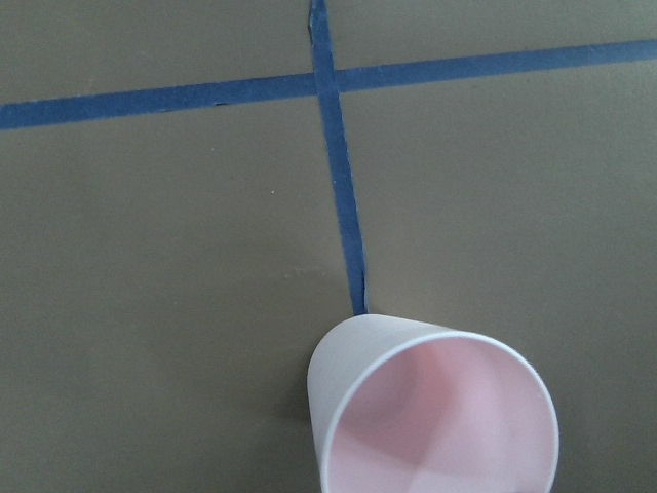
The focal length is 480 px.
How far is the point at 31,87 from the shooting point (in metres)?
0.188

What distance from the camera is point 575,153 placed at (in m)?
0.244

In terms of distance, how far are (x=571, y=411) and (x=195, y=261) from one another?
206mm

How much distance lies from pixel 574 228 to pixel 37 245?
0.249 meters

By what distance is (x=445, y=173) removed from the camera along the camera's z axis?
228 mm

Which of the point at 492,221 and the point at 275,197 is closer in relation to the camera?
the point at 275,197

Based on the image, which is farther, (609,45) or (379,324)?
(609,45)

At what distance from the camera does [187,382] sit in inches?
8.12

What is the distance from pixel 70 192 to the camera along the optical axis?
193mm

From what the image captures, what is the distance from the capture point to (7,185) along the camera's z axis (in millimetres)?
188

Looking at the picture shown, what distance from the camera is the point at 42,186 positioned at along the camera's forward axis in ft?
0.625

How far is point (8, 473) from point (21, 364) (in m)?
0.046

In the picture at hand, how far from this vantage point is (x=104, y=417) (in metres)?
0.199

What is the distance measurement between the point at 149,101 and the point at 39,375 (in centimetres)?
12.1

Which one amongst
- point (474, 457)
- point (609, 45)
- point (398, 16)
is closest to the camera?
point (474, 457)

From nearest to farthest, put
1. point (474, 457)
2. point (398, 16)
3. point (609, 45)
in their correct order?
point (474, 457), point (398, 16), point (609, 45)

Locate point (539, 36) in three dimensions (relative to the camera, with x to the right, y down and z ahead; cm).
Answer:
(10.4, -10.6, 23.6)

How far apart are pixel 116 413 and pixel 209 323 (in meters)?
0.053

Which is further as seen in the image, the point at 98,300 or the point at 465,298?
the point at 465,298

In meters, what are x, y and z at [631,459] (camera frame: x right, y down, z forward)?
(0.166, 0.115, 0.260)

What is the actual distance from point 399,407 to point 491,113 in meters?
0.146

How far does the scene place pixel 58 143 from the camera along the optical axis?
191 millimetres

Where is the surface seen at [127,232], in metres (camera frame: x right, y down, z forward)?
(-0.084, -0.007, 0.198)
